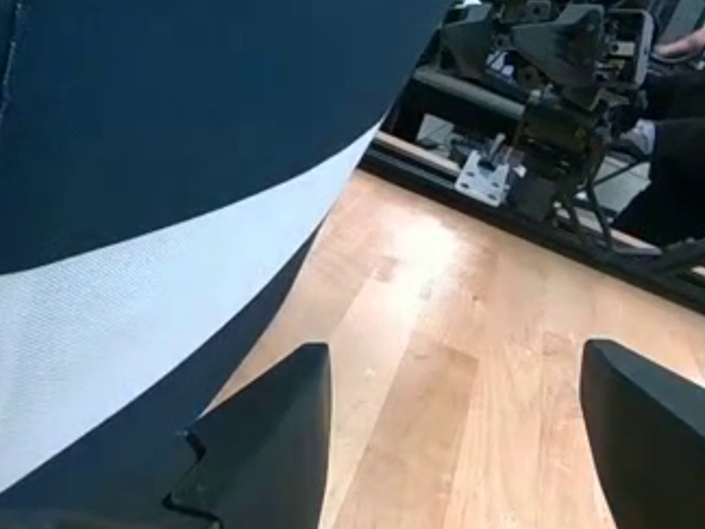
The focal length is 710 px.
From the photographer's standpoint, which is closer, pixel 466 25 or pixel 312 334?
pixel 312 334

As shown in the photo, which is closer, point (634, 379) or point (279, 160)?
point (634, 379)

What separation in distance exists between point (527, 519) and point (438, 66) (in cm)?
83.0

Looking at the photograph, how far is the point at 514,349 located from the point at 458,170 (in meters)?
0.350

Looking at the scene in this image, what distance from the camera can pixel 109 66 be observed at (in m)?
0.107

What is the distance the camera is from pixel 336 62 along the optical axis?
6.99 inches

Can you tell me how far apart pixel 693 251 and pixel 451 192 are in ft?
0.850

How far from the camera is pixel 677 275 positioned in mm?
736

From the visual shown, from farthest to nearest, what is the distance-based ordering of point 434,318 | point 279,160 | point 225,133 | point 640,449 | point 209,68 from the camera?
point 434,318 → point 279,160 → point 225,133 → point 209,68 → point 640,449

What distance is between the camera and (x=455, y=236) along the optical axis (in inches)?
26.59

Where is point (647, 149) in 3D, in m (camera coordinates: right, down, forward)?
(0.356, -0.139, 0.829)

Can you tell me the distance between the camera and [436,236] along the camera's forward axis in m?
0.658

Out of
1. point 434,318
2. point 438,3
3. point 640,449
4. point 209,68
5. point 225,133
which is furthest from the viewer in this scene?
point 434,318

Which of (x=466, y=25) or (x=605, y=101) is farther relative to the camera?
(x=605, y=101)

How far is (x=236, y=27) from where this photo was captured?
125 millimetres

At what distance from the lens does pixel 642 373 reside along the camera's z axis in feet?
0.295

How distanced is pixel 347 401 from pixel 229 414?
1.048 feet

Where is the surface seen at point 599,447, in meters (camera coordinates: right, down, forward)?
(0.034, 0.025, 0.097)

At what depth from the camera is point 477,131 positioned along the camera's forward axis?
3.506 ft

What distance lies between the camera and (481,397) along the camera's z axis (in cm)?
44.1

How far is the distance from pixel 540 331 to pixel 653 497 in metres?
0.485

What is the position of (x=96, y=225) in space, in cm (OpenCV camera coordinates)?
(-4.5, -0.7, 12.7)

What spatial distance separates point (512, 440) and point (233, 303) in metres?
0.233
